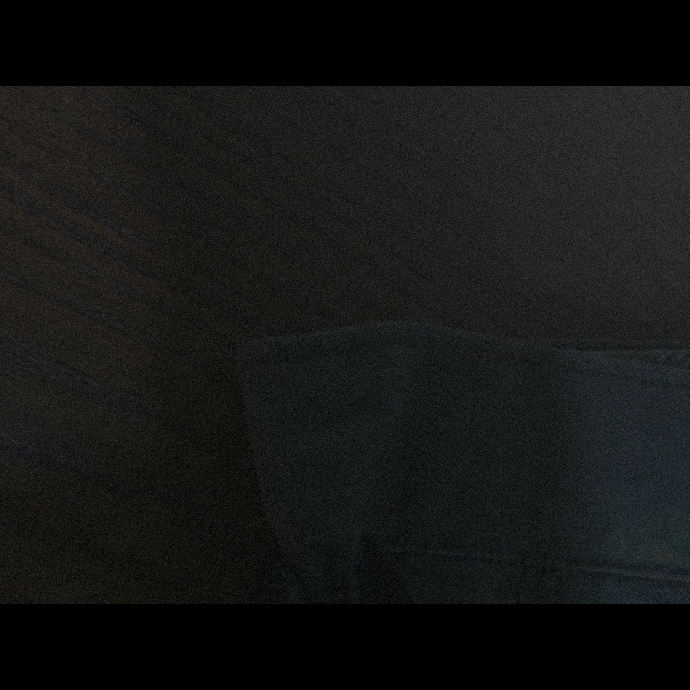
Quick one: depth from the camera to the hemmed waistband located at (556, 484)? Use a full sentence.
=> The camera is 115 millimeters from the hemmed waistband located at (556, 484).
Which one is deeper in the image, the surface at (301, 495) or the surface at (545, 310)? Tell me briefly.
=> My answer is the surface at (545, 310).
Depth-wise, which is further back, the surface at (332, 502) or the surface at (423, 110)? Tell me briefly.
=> It's the surface at (423, 110).
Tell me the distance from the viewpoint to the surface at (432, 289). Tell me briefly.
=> The surface at (432, 289) sits about 117 millimeters away.
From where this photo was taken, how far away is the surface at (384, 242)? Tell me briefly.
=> Roughly 114 millimeters from the viewpoint.
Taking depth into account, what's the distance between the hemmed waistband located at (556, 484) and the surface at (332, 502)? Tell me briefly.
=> About 48 millimeters, straight-line.
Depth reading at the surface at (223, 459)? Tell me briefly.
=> That's 97 millimeters.
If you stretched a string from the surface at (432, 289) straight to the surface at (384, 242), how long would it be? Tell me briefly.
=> The distance is about 13 millimeters.
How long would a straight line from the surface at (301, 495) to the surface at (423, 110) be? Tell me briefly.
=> Around 81 millimeters, point to point.
